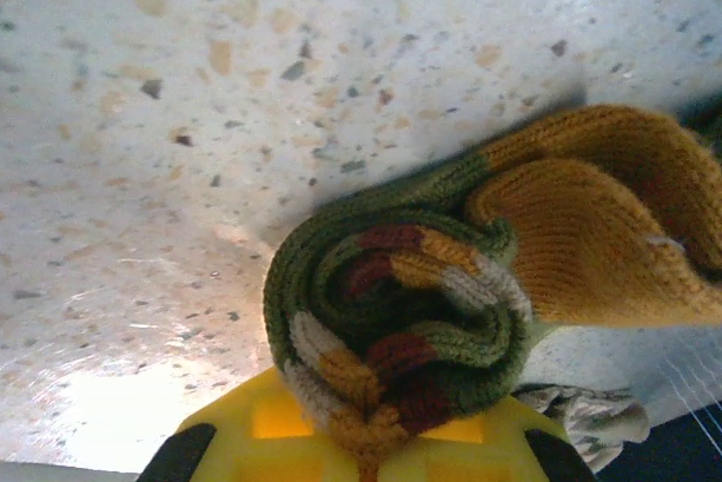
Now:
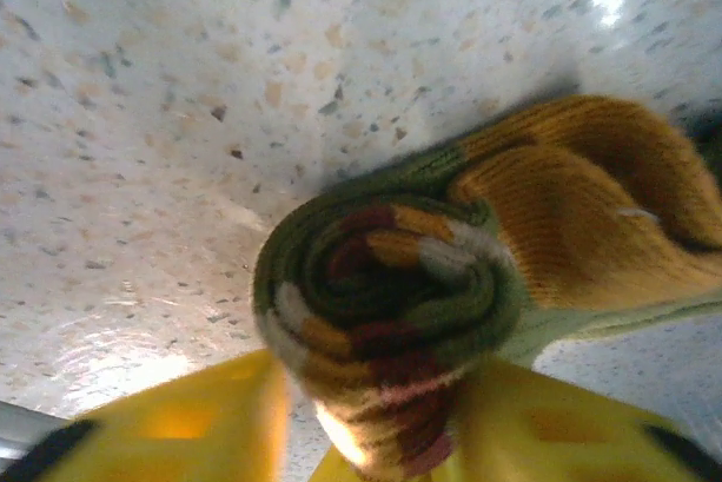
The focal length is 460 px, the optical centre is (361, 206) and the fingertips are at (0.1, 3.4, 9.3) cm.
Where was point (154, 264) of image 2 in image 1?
[102, 284]
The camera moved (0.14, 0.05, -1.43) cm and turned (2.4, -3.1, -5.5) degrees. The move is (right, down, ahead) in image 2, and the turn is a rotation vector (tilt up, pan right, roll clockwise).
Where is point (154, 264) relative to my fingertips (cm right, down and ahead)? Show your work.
Match in image 1: (102, 284)
Lens distortion: small
Without the rotation = (102, 284) rotated by (-2.4, 3.1, 5.5) degrees = (125, 278)
Disparity in x = 125 - 154 = -29 px
Pixels from centre = 125 - 361 = -236 px
Depth = (focal length * move right - pixels from centre * move ahead) / disparity = (460 * 0.14 - (-236) * (-1.43)) / (-29) = (64.4 - 337.48) / (-29) = -273.08 / (-29) = 9.4 cm
Right of the camera = (x - centre x) * depth / focal length = (154 - 361) * 9.4 / 460 = -4.2 cm
Down from the camera = (y - centre y) * depth / focal length = (264 - 206) * 9.4 / 460 = 1.2 cm
Offset = (right, down, depth) - fingertips = (-4.2, 1.2, 9.4) - (0.1, 3.4, 9.3) = (-4.3, -2.2, 0.1) cm
Between the fingers? no
